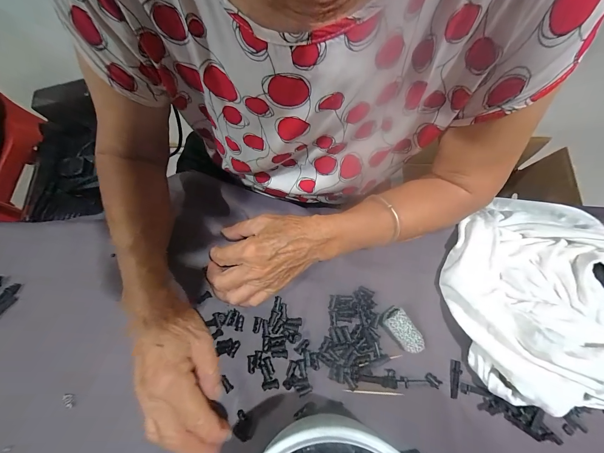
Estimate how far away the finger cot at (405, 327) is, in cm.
27.3
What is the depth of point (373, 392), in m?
0.259
